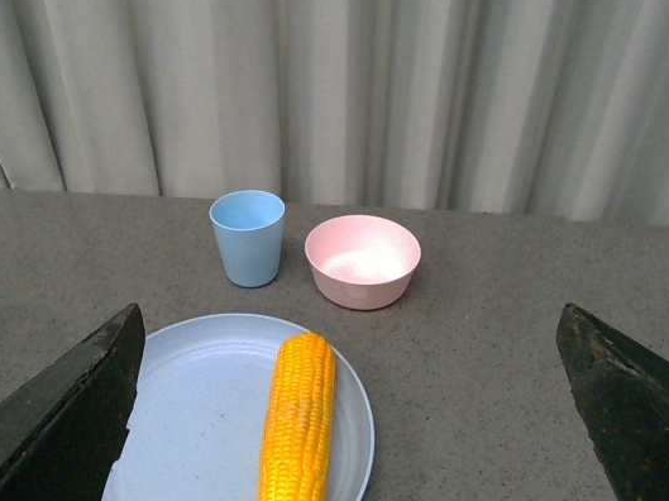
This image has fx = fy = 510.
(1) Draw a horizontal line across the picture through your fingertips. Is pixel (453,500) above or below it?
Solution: Below.
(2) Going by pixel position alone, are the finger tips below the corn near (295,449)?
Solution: No.
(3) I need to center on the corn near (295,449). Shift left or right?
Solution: Left.
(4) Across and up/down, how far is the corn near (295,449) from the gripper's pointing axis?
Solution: Left by 1.2cm / down by 23.1cm.
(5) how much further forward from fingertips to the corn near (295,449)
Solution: 12.6cm.
